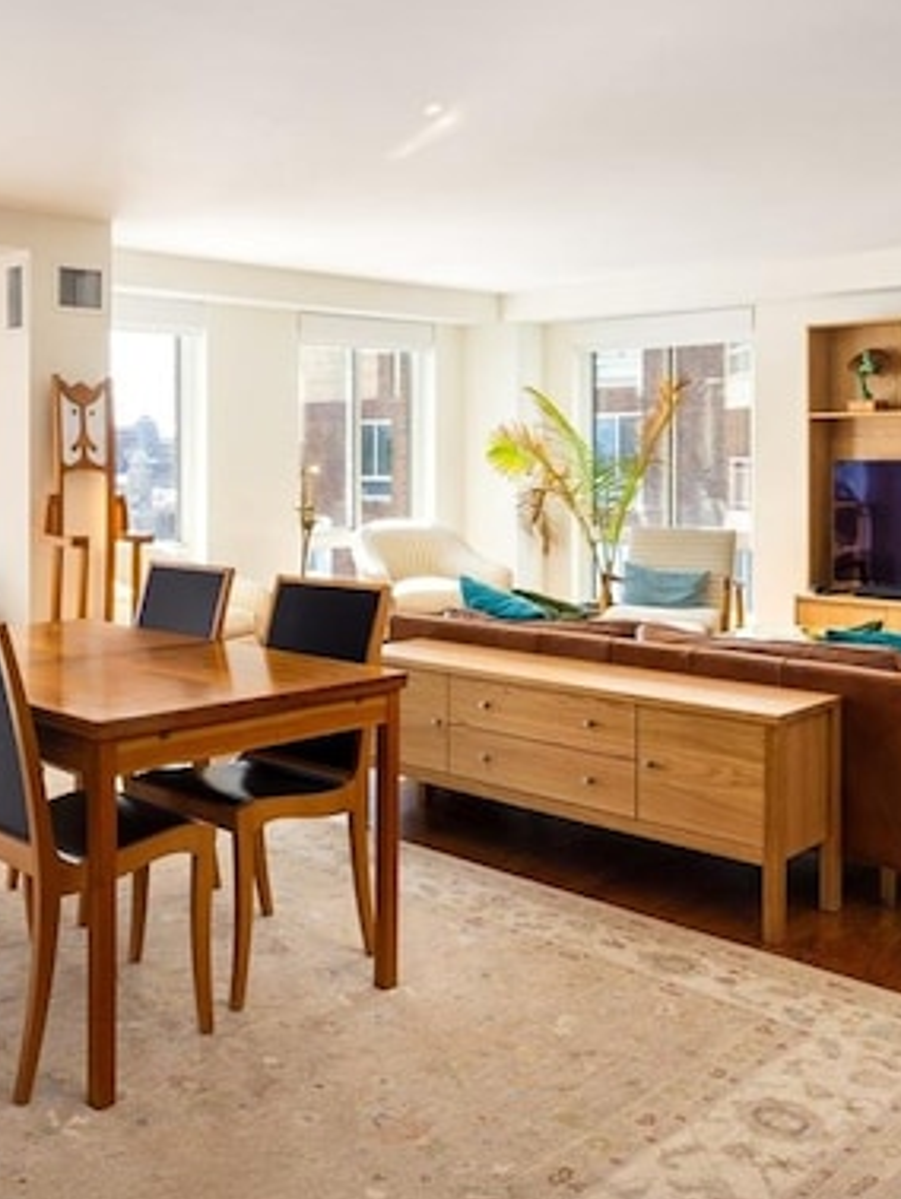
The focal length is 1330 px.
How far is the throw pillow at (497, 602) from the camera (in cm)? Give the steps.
Opposite edges: (459, 589), (546, 617)
Real size: about 34.0 cm
Apparent size = sqrt((546 - 459)^2 + (617 - 589)^2) = 91 px
Distance from the camera = focal length * real size / apparent size = 1330 * 34.0 / 91 = 496.9 cm
